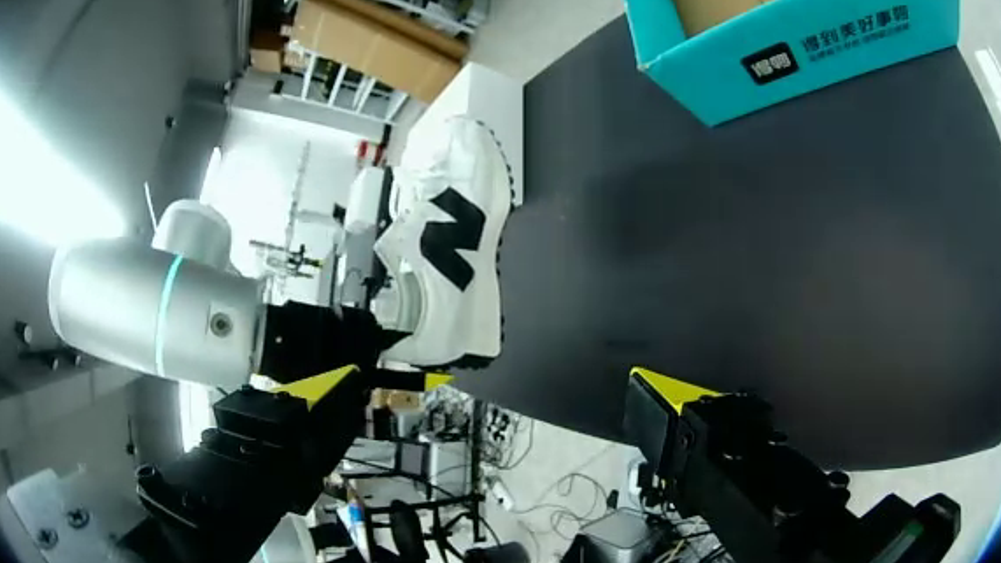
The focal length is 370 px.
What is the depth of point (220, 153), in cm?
377.8
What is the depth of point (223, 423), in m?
0.063
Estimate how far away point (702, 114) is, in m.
0.384
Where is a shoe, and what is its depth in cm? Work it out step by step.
Position in the image: (449, 199)
Opposite edges: (381, 237), (499, 245)
Span in the image = √((499 − 381)² + (245 − 237)²) = 118 px
Real span ≈ 12.4 cm
Depth = focal length × real span / span in the image = 370 × 12.4 / 118 = 38.9 cm
